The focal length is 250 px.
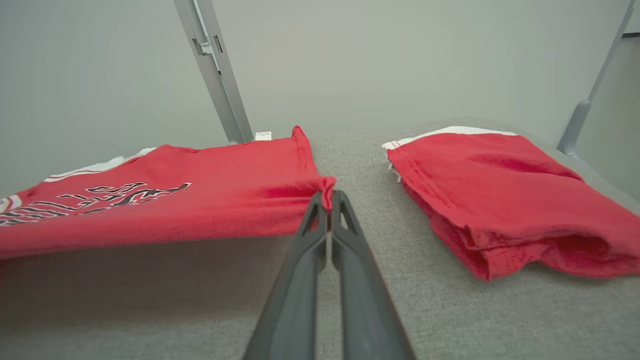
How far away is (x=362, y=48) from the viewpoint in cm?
57.7

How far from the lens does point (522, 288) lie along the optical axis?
0.534 feet

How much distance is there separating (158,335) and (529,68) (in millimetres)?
886

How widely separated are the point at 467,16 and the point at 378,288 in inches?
27.65

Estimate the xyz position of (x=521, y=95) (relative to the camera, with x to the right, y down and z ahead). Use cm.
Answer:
(55.2, -22.9, 65.4)

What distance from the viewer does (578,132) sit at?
708 mm

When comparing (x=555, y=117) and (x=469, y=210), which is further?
(x=555, y=117)

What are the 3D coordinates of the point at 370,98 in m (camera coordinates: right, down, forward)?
(0.133, -0.212, 0.649)

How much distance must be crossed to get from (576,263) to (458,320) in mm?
90

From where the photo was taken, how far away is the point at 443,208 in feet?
0.57

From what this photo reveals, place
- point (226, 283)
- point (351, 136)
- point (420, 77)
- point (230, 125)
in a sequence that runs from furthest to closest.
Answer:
point (230, 125) → point (420, 77) → point (351, 136) → point (226, 283)

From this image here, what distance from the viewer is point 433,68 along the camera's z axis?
60.8 cm

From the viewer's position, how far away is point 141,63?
0.58m

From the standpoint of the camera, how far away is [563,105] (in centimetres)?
67.5

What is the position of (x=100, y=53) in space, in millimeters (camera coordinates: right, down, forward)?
(-533, -305, 567)

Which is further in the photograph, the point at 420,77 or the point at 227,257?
the point at 420,77

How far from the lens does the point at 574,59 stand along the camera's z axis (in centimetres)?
60.2

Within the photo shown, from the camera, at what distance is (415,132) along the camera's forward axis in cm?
36.9

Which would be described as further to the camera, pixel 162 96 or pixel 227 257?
pixel 162 96

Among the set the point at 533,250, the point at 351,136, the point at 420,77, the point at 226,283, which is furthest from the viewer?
the point at 420,77

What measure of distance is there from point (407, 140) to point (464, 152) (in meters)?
0.06

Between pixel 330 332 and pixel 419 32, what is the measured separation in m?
0.64
